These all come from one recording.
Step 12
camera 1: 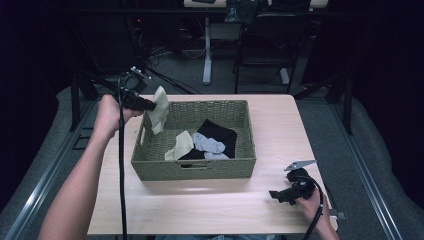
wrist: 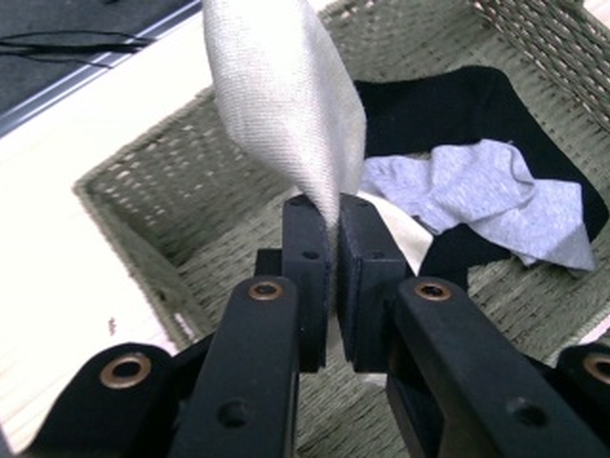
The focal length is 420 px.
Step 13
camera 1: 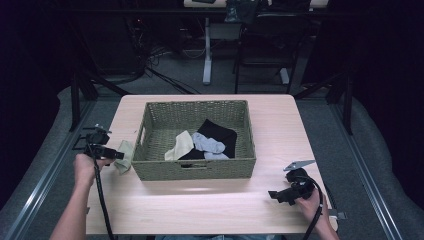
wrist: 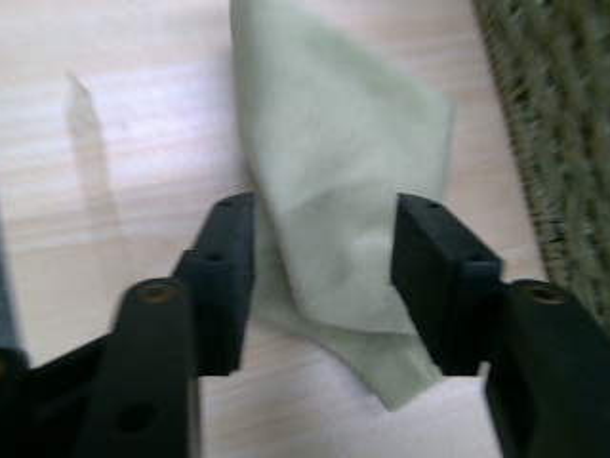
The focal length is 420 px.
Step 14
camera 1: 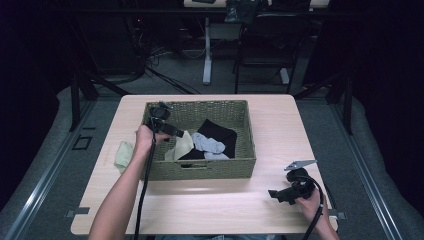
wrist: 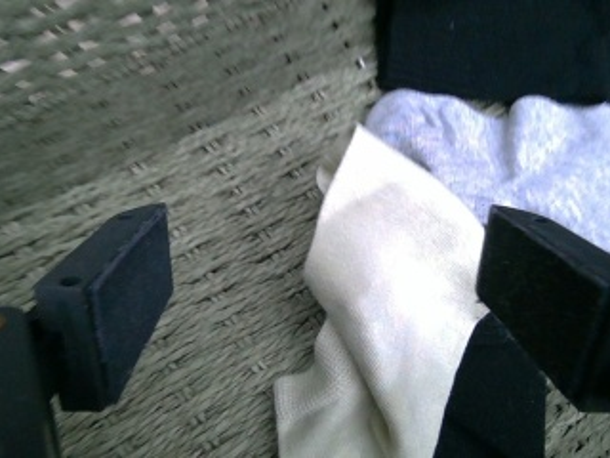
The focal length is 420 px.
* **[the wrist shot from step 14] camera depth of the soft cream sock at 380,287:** 13.4cm
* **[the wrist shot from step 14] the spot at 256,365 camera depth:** 15.8cm
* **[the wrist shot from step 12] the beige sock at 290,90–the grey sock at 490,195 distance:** 27.1cm
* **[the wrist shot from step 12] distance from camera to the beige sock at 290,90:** 9.8cm
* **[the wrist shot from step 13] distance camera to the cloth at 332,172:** 12.9cm
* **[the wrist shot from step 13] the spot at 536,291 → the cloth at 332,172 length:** 6.9cm
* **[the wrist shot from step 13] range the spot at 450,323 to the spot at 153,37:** 13.1cm
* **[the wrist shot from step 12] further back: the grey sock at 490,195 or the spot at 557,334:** The grey sock at 490,195
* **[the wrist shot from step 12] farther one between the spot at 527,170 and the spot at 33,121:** The spot at 33,121
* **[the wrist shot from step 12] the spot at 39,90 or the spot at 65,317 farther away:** The spot at 39,90
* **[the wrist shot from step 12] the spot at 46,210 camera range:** 37.2cm
